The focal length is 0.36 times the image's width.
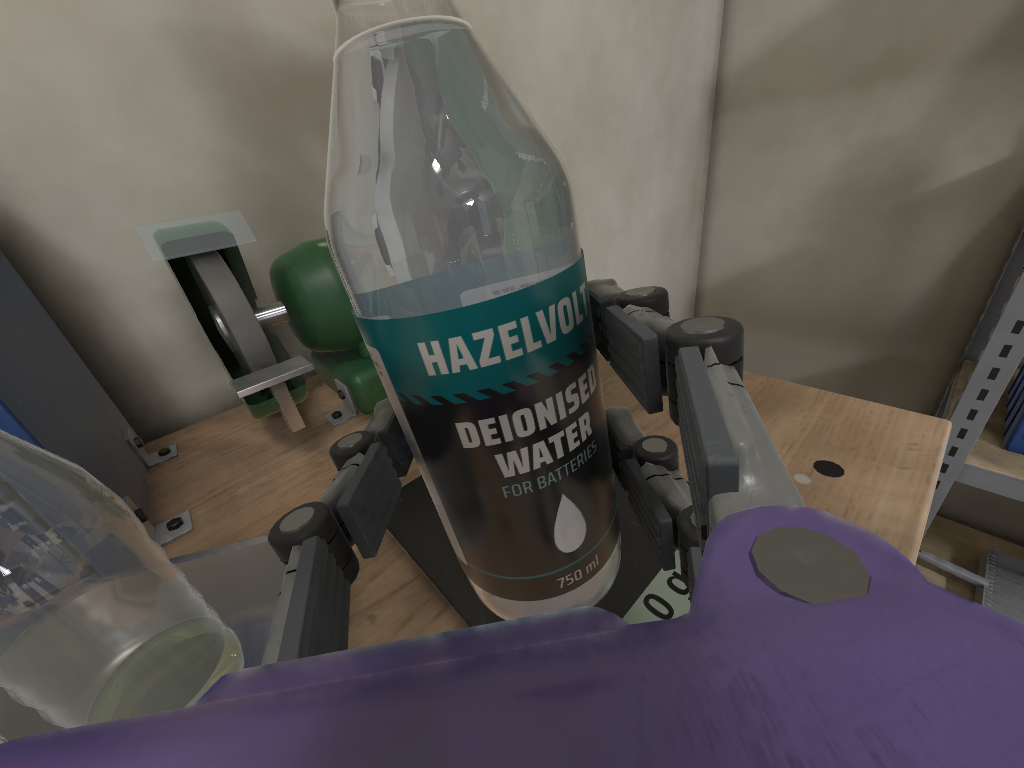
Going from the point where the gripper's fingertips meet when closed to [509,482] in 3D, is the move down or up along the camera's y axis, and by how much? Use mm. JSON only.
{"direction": "down", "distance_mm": 19}

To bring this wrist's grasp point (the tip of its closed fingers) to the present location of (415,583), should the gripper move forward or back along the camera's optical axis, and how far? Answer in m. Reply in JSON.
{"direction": "forward", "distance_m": 0.109}

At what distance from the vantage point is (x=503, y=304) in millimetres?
98

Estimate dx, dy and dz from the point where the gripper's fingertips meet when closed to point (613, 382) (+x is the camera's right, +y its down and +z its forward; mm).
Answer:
(118, -13, 296)

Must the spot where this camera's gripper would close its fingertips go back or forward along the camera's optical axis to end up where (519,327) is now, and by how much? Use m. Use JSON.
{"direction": "back", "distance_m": 0.044}

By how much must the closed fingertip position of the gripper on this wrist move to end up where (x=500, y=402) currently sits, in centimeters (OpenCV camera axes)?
(0.0, -0.6, -3.7)

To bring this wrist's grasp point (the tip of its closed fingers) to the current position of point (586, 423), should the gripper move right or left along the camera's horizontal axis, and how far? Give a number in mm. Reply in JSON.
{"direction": "right", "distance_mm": 28}

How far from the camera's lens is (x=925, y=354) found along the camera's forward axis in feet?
3.23

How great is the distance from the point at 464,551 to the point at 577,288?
10.6 centimetres

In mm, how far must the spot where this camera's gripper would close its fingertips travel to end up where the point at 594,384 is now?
37

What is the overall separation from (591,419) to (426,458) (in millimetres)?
56

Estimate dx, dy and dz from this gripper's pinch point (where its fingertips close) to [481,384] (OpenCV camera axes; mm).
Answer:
(-5, -11, -40)

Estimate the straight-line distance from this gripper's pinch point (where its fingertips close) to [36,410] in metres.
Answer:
0.32

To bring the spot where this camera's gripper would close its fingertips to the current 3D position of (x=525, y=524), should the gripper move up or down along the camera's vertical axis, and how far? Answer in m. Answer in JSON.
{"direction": "down", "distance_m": 0.035}

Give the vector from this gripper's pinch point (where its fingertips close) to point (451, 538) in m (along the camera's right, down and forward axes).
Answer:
(-0.021, 0.050, 0.009)

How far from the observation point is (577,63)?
0.74 meters

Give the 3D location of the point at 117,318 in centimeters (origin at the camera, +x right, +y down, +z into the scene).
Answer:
(-42.5, -7.1, 42.2)

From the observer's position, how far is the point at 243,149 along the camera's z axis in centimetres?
45.2

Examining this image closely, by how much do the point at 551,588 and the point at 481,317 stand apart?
10.8 centimetres

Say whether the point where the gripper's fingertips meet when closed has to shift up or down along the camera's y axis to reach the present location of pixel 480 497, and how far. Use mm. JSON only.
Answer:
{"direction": "down", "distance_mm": 25}
